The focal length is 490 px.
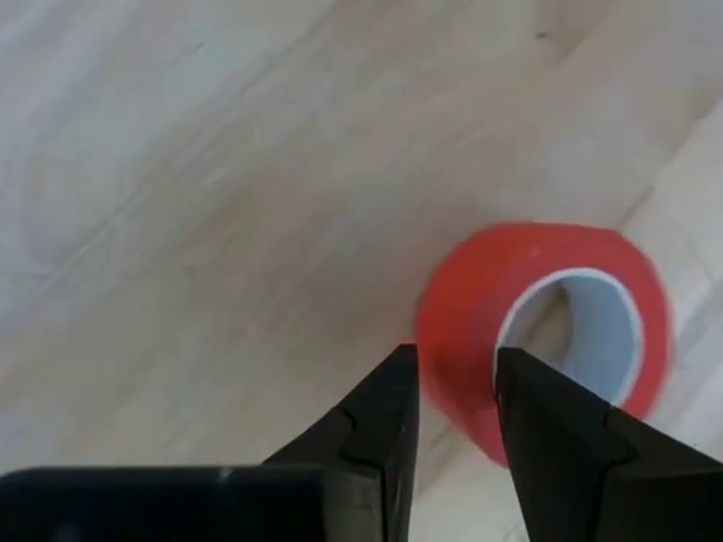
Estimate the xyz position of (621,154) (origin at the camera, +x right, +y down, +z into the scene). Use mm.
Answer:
(75, -34, 134)

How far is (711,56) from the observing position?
13.9cm

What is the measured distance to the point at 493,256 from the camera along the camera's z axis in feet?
0.36

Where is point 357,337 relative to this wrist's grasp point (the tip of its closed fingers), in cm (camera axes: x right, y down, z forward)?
(-2.2, -0.4, 1.1)

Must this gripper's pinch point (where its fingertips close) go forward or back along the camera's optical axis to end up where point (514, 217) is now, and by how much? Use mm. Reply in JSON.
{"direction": "forward", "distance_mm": 19}

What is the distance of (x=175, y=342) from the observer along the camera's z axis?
0.353 ft

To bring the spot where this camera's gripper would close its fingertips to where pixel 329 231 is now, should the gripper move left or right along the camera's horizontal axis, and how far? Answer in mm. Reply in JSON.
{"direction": "left", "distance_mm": 28}

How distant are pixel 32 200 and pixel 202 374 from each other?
0.05 meters

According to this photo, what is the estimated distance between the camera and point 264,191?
0.356ft

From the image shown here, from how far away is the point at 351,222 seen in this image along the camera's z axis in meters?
0.12

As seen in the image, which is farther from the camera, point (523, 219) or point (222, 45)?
point (523, 219)

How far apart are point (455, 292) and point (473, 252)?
0.47 inches

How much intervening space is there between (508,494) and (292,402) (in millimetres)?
72

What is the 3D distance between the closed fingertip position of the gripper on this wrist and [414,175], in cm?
4.5

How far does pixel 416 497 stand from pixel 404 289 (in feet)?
0.19

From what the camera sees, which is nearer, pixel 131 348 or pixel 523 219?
pixel 131 348

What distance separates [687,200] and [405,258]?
0.317 feet

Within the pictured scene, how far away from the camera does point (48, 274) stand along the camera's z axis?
0.327 feet

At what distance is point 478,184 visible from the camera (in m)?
0.12

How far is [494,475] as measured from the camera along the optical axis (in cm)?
13.7

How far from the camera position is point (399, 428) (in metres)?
0.07

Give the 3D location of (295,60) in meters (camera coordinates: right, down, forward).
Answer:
(-0.014, -0.045, 0.107)

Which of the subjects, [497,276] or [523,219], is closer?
[497,276]

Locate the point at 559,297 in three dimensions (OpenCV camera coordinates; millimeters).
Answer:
(56, 7, 133)
